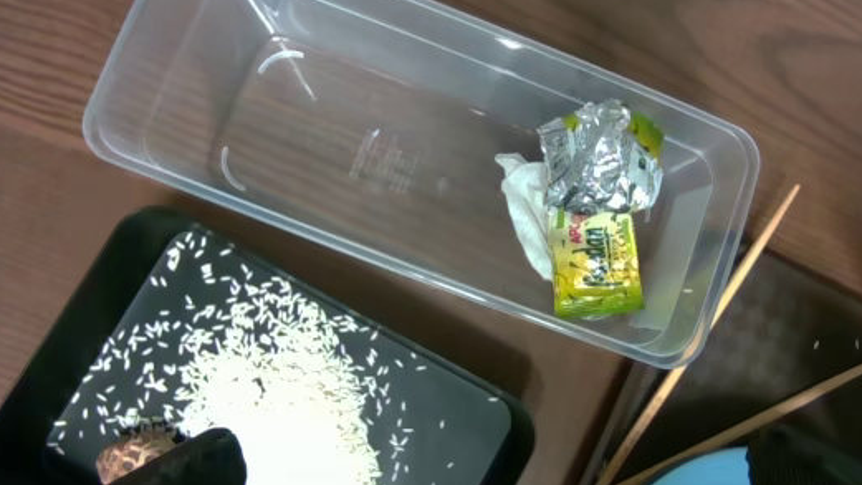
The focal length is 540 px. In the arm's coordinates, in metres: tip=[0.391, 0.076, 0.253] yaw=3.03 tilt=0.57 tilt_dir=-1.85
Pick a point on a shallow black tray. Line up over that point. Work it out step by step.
Shallow black tray: at (25, 480)
Where the gripper would land: (453, 359)
Error right in the picture ~ -0.249 m
Error up in the picture ~ -0.073 m
Picture right, in the arm's axes = (cos(yaw), sin(yaw)) = (cos(3.03), sin(3.03)) = (-0.994, 0.111)
Picture up, in the arm's axes = (-sin(yaw), cos(yaw)) = (-0.111, -0.994)
Move = error right * picture right + error up * picture up = -0.249 * (-0.994, 0.111) + (-0.073) * (-0.111, -0.994) = (0.256, 0.045) m
New position = tip + move = (0.391, 0.076) + (0.256, 0.045) = (0.647, 0.121) m
Length of the move = sqrt(0.256**2 + 0.045**2) = 0.260 m
Already lined up (within 0.02 m)? 0.260 >= 0.02, so no
